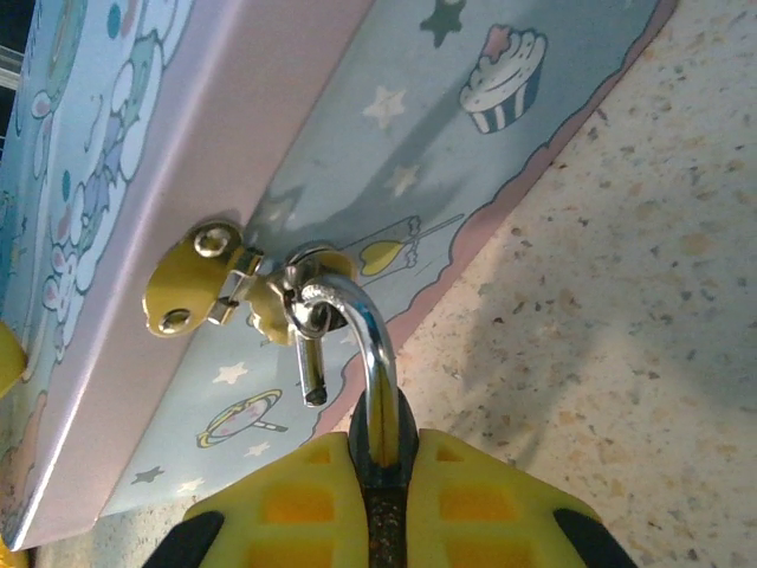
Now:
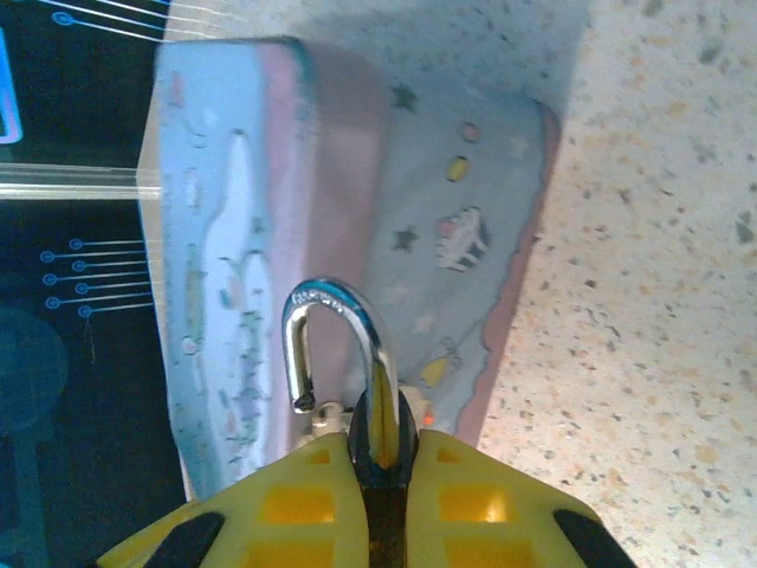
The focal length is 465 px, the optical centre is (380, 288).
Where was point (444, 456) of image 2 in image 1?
on the gripper
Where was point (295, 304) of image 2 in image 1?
moved
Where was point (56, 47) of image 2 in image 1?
out of view
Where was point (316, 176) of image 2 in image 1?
out of view
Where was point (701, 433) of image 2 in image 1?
[694, 218]
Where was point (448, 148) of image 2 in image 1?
out of view
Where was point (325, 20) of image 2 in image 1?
out of view
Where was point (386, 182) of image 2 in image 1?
out of view
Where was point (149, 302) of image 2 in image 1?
hidden
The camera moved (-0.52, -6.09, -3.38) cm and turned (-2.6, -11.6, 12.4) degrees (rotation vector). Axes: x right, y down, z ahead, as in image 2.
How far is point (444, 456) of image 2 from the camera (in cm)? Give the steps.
In image 1: it moves with the camera, so can't triangulate
Depth by eye ≈ 8.1 cm
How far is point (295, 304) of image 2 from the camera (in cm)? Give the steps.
In image 1: it moved, so can't triangulate
Depth by eye ≈ 8.4 cm
